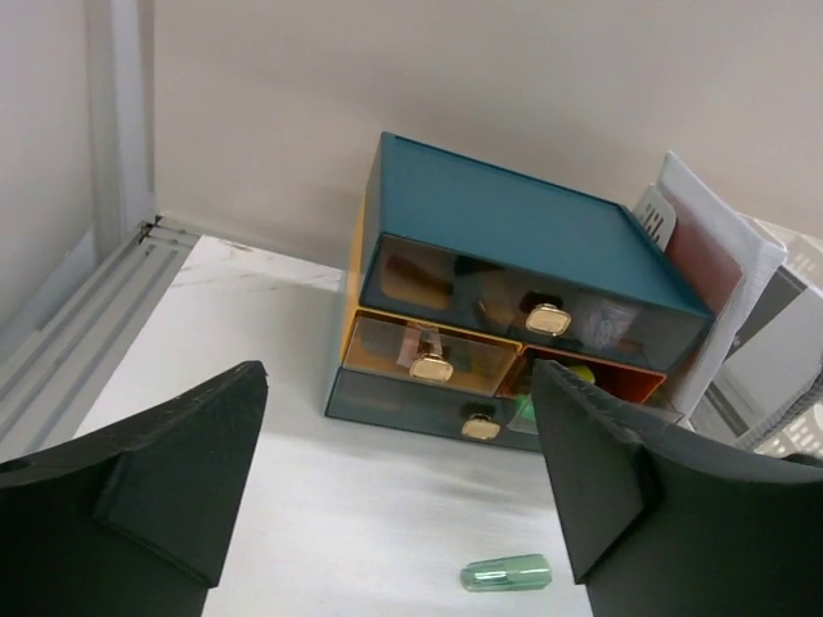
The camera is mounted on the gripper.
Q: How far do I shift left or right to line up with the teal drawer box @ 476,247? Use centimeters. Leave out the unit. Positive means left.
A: -5.8
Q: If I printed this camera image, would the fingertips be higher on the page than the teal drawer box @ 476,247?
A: no
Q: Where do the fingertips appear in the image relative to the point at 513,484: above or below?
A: above
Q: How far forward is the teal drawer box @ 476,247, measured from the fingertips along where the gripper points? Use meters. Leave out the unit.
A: 0.231
